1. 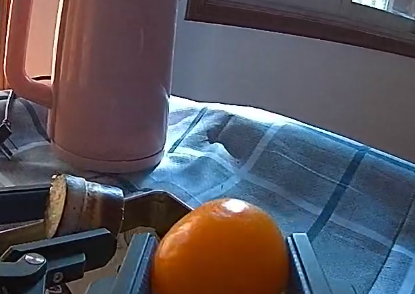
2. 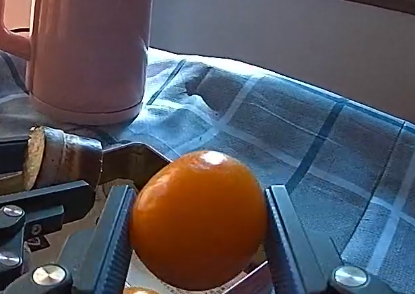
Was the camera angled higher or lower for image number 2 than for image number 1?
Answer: lower
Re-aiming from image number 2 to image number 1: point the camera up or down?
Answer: up
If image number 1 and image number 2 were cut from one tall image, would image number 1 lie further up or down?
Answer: up
